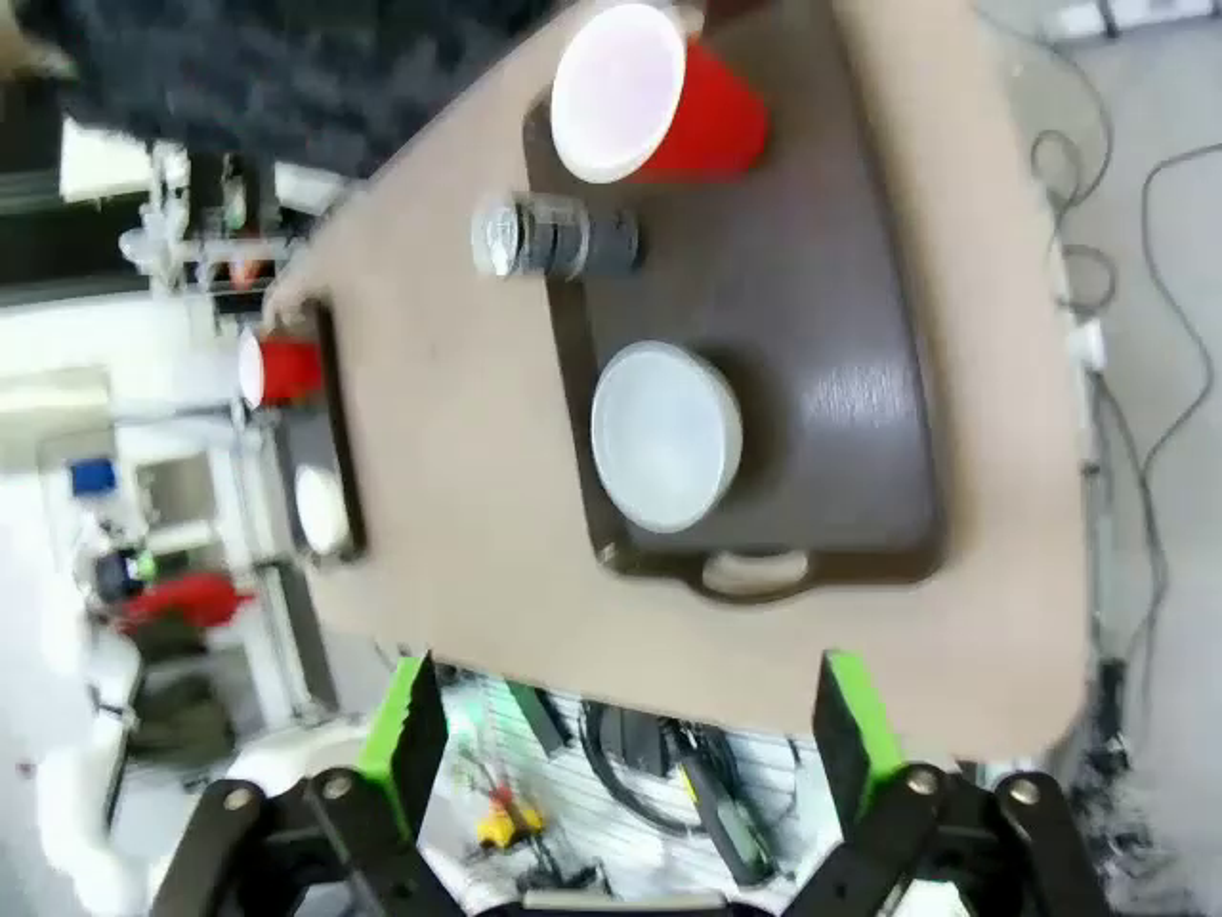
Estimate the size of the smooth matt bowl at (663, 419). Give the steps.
Actual size: about 12.1 cm
Edge pixels: (666, 344), (666, 532)
Size in pixels = 532 - 344 = 188 px
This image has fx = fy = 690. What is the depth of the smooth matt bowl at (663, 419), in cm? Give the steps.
Depth = focal length * actual size / size in pixels = 690 * 12.1 / 188 = 44.4 cm
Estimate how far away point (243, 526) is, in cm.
405.7
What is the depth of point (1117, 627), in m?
1.024
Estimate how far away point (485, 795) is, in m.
1.036
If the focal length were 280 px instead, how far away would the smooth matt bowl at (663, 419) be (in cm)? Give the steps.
Depth = focal length * actual size / size in pixels = 280 * 12.1 / 188 = 18.0 cm
